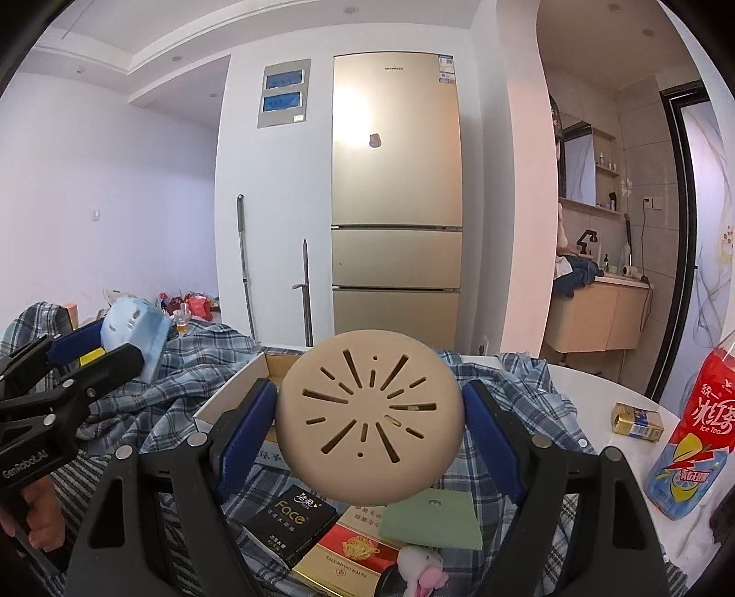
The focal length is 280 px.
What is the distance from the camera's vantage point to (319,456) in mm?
95

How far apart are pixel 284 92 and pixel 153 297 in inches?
94.86

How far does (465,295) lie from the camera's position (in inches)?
64.96

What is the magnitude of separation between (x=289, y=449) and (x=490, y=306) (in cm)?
147.9

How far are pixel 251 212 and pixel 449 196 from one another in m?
1.22

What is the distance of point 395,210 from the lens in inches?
41.26

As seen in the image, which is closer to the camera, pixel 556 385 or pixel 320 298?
pixel 556 385

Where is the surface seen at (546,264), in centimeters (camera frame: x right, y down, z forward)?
(83.3, -19.6, 110.2)

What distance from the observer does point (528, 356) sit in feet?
1.41

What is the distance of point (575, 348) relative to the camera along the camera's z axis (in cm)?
119.3

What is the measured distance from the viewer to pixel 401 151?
98.1cm

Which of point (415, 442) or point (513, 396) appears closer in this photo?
point (415, 442)

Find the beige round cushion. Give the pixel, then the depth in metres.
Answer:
(370, 413), 0.105 metres

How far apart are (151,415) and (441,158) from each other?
116.1cm

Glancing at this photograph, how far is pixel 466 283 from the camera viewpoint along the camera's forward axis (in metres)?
1.63

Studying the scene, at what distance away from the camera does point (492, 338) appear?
1349mm

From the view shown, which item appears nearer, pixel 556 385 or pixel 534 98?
pixel 556 385

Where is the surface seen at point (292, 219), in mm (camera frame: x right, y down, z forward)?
(-442, -523, 1596)
